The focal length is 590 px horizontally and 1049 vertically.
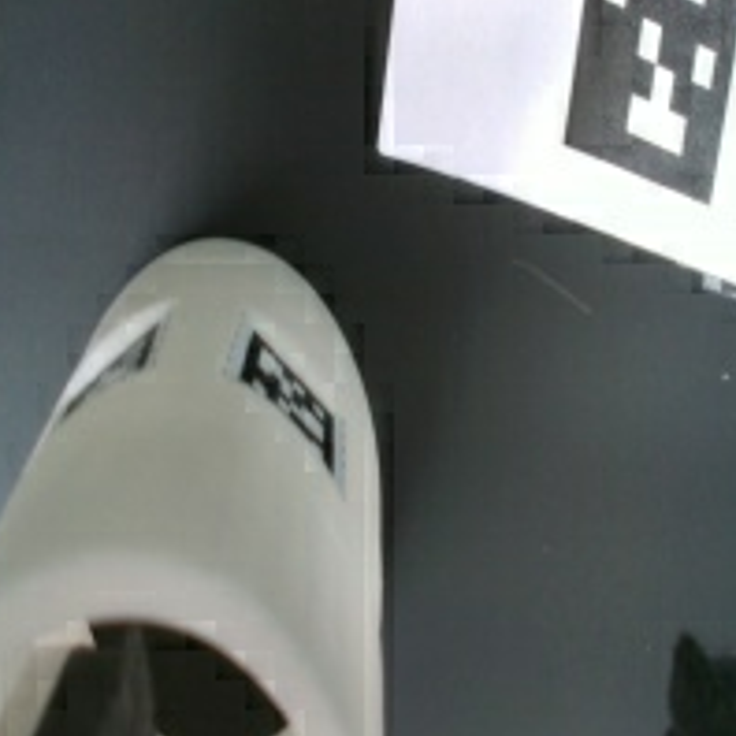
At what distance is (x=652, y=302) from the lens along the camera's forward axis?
0.177 meters

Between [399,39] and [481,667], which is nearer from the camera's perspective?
[399,39]

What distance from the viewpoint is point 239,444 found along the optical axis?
0.294 feet

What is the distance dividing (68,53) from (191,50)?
30 mm

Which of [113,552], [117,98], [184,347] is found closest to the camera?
[113,552]

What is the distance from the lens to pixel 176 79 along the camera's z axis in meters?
0.154

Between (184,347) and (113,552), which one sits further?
(184,347)

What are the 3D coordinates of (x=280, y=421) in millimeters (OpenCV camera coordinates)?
(-15, 5, 101)

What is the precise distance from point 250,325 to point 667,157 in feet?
0.410

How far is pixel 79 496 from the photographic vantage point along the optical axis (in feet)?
0.248

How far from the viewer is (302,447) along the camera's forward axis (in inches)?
4.03

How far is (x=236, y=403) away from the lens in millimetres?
97

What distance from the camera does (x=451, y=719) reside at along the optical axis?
18.2cm

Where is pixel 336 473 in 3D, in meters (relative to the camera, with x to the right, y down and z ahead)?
(-0.006, 0.011, 0.109)

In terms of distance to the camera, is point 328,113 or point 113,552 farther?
point 328,113

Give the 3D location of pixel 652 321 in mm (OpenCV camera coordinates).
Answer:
(86, -8, 177)

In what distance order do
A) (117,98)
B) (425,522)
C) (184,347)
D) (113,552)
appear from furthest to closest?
(425,522), (117,98), (184,347), (113,552)

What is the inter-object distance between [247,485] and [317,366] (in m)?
0.047

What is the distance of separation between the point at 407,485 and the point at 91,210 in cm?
9.6

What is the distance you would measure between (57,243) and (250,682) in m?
0.085

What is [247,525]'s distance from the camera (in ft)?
0.256

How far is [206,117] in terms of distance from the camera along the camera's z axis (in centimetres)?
15.6
